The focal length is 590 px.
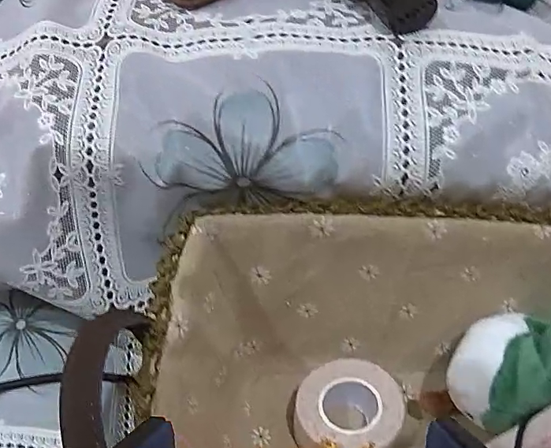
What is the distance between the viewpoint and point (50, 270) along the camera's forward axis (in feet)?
0.739

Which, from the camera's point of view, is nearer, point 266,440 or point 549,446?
point 549,446

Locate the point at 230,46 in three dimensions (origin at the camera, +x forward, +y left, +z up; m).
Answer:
(0.231, 0.019, 0.072)

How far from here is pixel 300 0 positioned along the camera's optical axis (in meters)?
0.252

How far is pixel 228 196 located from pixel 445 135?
0.287 feet

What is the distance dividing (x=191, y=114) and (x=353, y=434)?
0.146 m

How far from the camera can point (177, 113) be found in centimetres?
21.9

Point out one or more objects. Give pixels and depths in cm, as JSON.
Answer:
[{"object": "lined basket", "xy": [456, 267], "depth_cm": 24.1}, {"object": "green cloth", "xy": [526, 361], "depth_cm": 22.0}]

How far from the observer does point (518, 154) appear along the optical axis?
0.222 m

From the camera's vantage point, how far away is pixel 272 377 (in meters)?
0.267

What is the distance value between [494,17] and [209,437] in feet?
0.723

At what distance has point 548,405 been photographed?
20.6cm

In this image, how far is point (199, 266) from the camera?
0.714ft

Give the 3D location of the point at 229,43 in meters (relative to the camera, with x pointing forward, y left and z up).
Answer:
(0.233, 0.019, 0.074)

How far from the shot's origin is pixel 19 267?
0.220m

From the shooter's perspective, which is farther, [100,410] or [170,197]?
[170,197]

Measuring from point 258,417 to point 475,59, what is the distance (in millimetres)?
184

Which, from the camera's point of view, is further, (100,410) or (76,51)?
(76,51)
